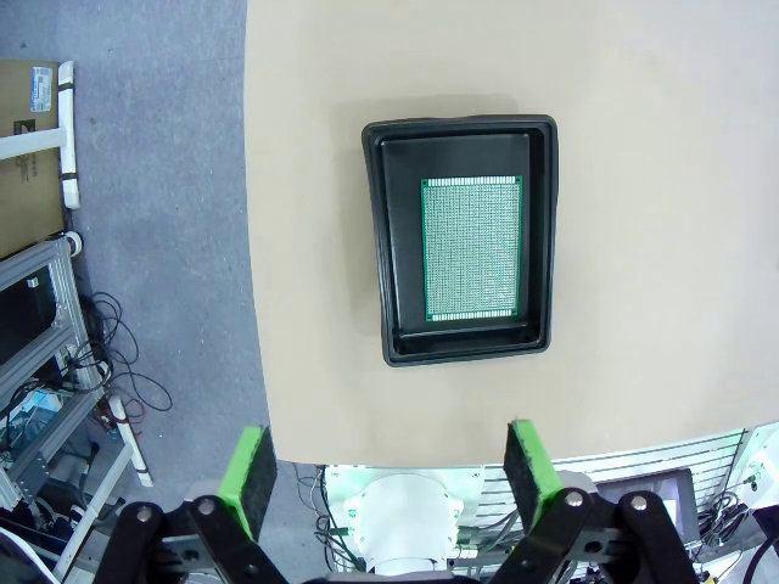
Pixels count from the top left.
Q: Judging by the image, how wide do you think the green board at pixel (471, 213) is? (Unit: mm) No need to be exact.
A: 80 millimetres.
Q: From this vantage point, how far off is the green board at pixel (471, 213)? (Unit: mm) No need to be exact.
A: 338 millimetres.
